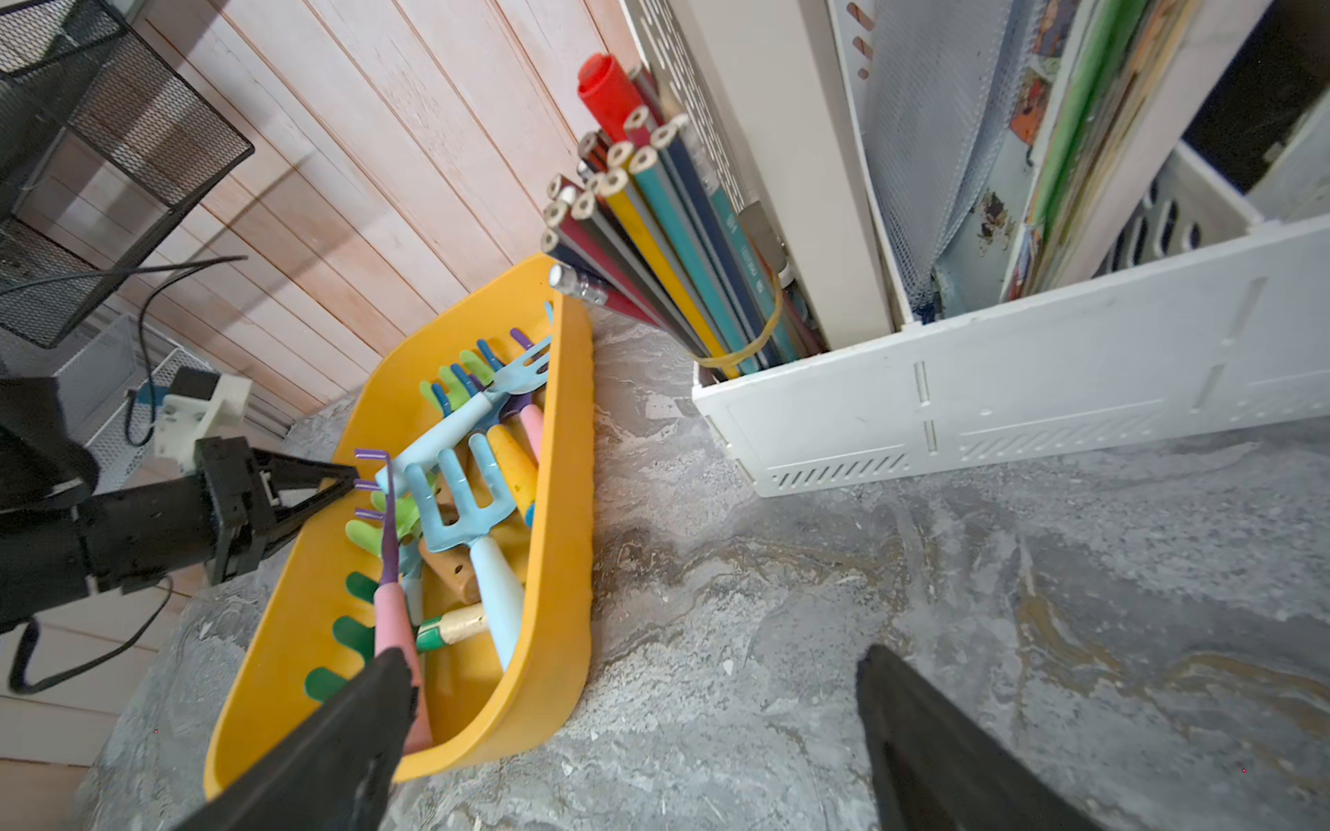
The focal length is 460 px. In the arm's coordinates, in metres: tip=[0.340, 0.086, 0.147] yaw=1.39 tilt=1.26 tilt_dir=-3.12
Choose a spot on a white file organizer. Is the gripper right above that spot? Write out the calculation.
White file organizer: at (1184, 344)
Where the gripper would land: (825, 768)
Error right in the picture ~ 0.150 m
Error up in the picture ~ 0.088 m
Picture right, in the arm's axes = (cos(yaw), sin(yaw)) = (cos(1.39), sin(1.39)) = (0.180, 0.984)
Picture up, in the arm's axes = (-sin(yaw), cos(yaw)) = (-0.984, 0.180)
Move = error right * picture right + error up * picture up = 0.150 * (0.180, 0.984) + 0.088 * (-0.984, 0.180) = (-0.060, 0.163) m
Goal = tip + move = (0.340, 0.086) + (-0.060, 0.163) = (0.280, 0.249) m
Length of the move = sqrt((-0.060)**2 + 0.163**2) = 0.174 m
Lined up (within 0.02 m)? 0.174 >= 0.02, so no
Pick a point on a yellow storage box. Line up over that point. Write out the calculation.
Yellow storage box: at (496, 711)
Where the gripper would land: (825, 768)
Error right in the picture ~ -0.106 m
Error up in the picture ~ 0.015 m
Picture right, in the arm's axes = (cos(yaw), sin(yaw)) = (cos(1.39), sin(1.39)) = (0.180, 0.984)
Picture up, in the arm's axes = (-sin(yaw), cos(yaw)) = (-0.984, 0.180)
Move = error right * picture right + error up * picture up = -0.106 * (0.180, 0.984) + 0.015 * (-0.984, 0.180) = (-0.034, -0.102) m
Goal = tip + move = (0.340, 0.086) + (-0.034, -0.102) = (0.306, -0.016) m
Length of the move = sqrt((-0.034)**2 + (-0.102)**2) = 0.108 m
Lined up already (within 0.02 m)? 0.108 >= 0.02, so no
